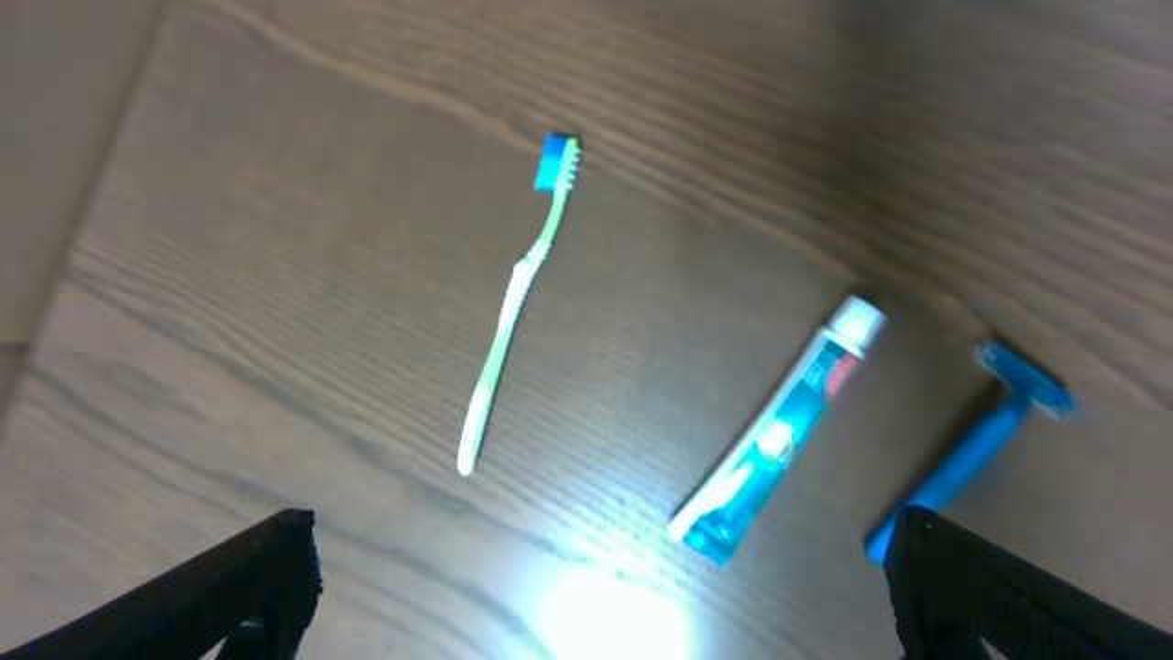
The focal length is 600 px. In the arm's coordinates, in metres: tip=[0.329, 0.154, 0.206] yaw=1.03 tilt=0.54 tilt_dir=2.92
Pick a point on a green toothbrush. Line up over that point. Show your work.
Green toothbrush: pixel (559, 154)
Going straight down, the gripper lands at: (664, 419)
Error right in the picture: about -0.055 m
Error up in the picture: about 0.138 m
Picture right, in the arm's axes = (cos(yaw), sin(yaw)) = (cos(1.03), sin(1.03)) = (0.515, 0.857)
Picture up, in the arm's axes = (-sin(yaw), cos(yaw)) = (-0.857, 0.515)
Move = error right * picture right + error up * picture up = -0.055 * (0.515, 0.857) + 0.138 * (-0.857, 0.515) = (-0.147, 0.024) m
Goal = tip + move = (0.329, 0.154) + (-0.147, 0.024) = (0.182, 0.178) m
Distance to move = sqrt((-0.147)^2 + 0.024^2) = 0.149 m
Lined up to begin with (within 0.02 m)? 0.149 >= 0.02, so no
